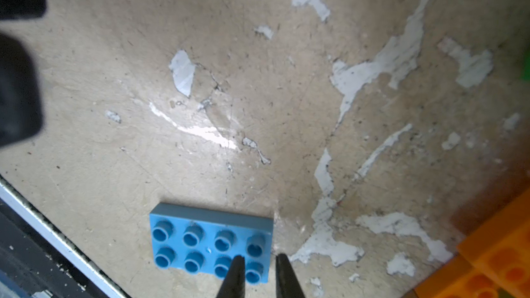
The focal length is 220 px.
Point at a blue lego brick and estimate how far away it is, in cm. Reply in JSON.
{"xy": [205, 242], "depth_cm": 11.1}
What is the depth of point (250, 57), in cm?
9.1
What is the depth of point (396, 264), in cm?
11.3
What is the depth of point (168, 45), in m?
0.094
